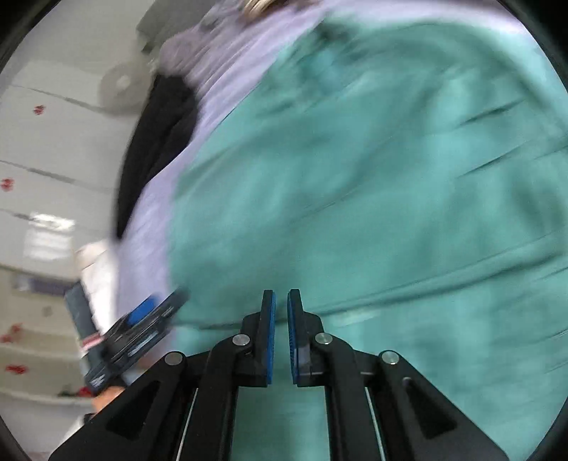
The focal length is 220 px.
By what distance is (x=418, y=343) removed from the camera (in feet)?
0.318

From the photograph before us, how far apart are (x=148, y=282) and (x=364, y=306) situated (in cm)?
34.1

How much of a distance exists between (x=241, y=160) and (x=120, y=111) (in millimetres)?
2092

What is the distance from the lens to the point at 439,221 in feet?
0.332

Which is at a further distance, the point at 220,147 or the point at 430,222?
the point at 220,147

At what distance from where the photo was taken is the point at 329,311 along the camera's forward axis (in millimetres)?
135

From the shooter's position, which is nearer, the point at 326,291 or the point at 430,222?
the point at 430,222

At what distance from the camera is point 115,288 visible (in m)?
0.493

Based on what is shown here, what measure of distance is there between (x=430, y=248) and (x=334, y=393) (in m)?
0.097

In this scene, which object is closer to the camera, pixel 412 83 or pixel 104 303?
pixel 412 83

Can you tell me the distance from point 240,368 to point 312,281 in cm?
8.8

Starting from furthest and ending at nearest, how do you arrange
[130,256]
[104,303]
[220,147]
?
[104,303] > [130,256] > [220,147]

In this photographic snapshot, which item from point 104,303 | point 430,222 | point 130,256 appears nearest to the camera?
point 430,222

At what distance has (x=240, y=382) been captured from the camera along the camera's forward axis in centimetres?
6.7

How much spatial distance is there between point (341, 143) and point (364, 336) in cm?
13.8

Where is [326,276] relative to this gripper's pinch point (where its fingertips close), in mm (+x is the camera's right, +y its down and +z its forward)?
(31, -13, 11)

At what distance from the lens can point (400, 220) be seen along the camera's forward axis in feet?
0.385

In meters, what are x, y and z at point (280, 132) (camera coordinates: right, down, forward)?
(0.003, -0.100, 0.185)

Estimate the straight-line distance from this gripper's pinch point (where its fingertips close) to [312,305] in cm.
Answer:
2.7

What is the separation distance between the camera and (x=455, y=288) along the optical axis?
90 millimetres

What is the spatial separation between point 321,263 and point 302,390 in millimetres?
94

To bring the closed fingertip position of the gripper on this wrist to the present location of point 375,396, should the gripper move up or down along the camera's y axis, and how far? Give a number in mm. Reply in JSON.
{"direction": "down", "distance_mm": 20}

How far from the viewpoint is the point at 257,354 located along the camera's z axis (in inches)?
2.97

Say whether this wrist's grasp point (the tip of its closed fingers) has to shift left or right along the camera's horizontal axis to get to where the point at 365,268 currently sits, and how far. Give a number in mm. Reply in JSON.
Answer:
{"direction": "right", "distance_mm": 52}

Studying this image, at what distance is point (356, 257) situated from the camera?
5.17 inches

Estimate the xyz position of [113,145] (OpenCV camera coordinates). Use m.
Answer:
(-1.500, -0.864, 1.417)

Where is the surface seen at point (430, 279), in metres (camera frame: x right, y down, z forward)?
(0.086, 0.022, 0.101)
